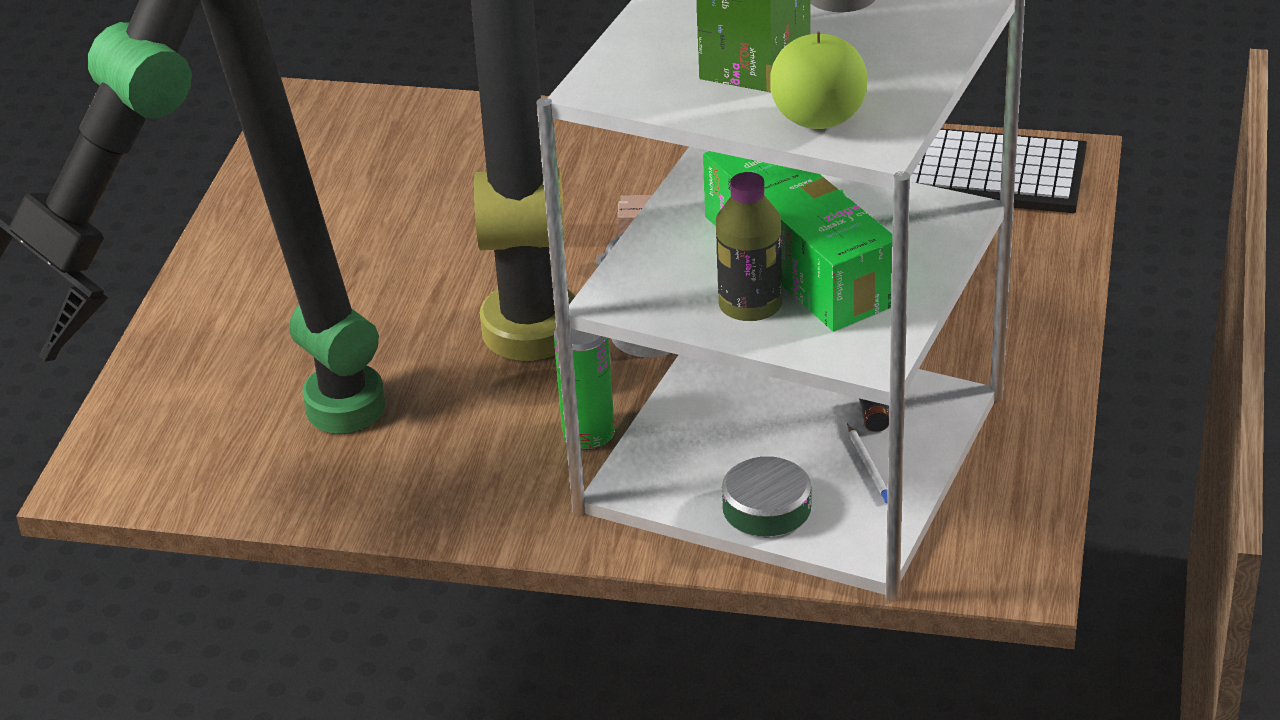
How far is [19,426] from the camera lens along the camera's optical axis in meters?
3.61

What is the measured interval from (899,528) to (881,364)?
0.16m

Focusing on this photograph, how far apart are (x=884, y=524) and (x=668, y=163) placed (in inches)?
26.72

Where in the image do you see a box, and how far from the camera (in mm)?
(816, 239), 2207 mm

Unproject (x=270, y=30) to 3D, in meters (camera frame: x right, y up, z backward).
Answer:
(-0.665, 0.593, -4.461)

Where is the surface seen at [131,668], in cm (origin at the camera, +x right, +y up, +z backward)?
(-65.9, -40.0, -321.4)

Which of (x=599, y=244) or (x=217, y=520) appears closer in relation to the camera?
(x=217, y=520)

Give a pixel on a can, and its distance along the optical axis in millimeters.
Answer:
(766,496), 2344 millimeters

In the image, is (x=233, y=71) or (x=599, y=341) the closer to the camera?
(x=233, y=71)

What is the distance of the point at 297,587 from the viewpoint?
3318 mm

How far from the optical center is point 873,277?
7.254ft

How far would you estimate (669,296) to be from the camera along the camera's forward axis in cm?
227.5

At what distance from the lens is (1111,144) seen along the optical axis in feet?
9.40

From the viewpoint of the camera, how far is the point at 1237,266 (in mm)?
2627

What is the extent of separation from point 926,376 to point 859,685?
28.28 inches

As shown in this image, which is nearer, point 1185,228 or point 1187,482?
point 1187,482

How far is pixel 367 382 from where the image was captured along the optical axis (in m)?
2.53

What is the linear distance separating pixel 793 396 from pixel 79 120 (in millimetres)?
2118

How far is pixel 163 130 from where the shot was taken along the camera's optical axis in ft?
13.84
